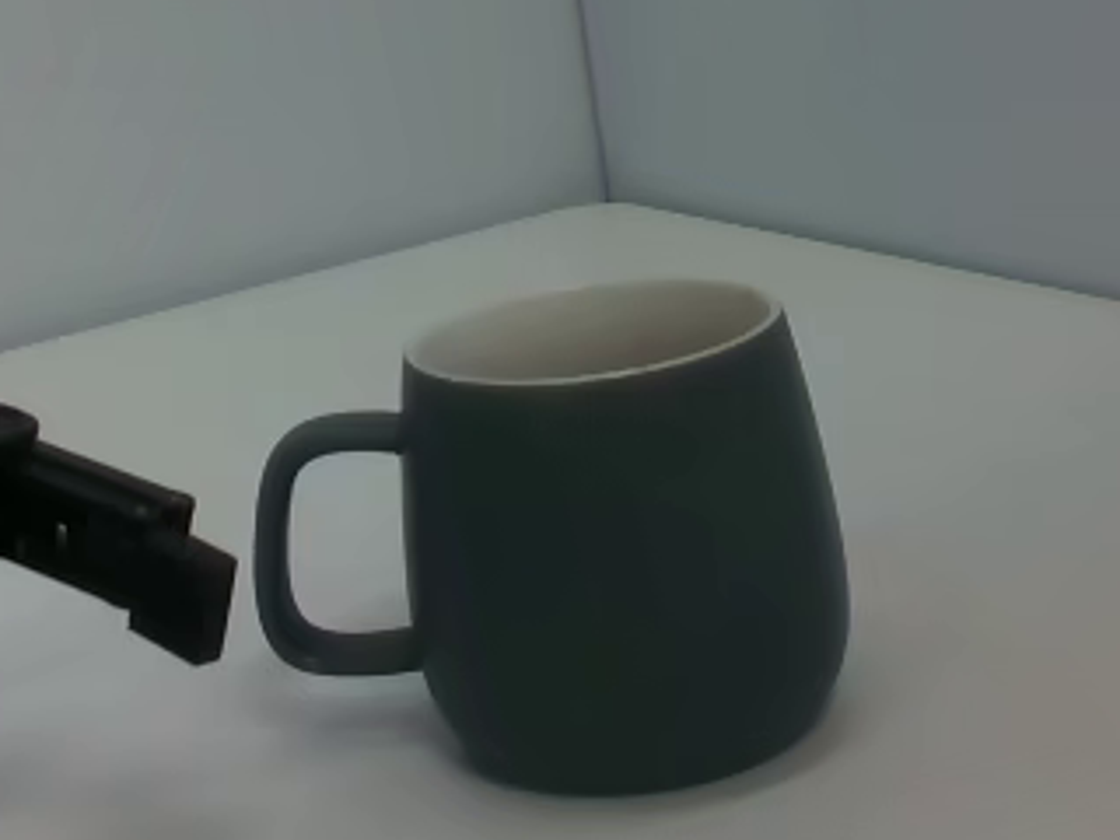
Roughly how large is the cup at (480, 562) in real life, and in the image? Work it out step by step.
True size: about 13.5 cm
Endpoints: (257, 600), (833, 504)
Apparent size = sqrt((833 - 257)^2 + (600 - 504)^2) = 584 px
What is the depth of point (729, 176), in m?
0.92
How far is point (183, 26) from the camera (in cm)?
92.9
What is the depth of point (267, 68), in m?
0.95
